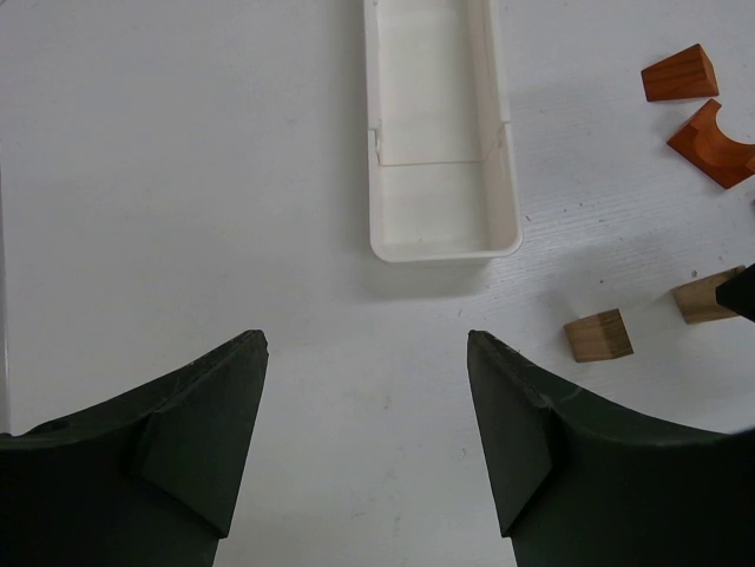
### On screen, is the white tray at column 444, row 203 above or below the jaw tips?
above

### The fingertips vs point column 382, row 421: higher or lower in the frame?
higher

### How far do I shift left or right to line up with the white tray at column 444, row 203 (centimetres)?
right 5.6

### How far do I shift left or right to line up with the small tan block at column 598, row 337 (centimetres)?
right 14.4

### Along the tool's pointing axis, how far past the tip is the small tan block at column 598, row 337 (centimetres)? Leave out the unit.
7.8

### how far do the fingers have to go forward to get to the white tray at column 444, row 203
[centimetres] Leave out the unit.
20.0

